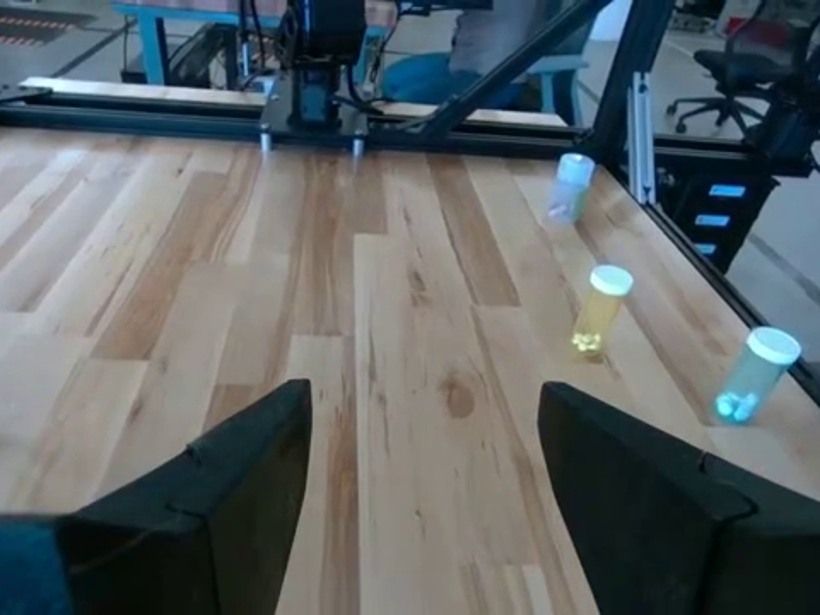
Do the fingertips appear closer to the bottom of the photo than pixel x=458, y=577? no
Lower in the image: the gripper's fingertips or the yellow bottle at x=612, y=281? the gripper's fingertips
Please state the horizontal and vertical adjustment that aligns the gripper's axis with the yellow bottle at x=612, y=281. right by 13.9 centimetres / down by 5.0 centimetres
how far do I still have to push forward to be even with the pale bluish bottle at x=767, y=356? 19.8 centimetres
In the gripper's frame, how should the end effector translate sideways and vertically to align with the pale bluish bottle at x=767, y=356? right by 21.3 centimetres / down by 7.9 centimetres
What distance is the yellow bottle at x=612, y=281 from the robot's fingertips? 29.4 centimetres
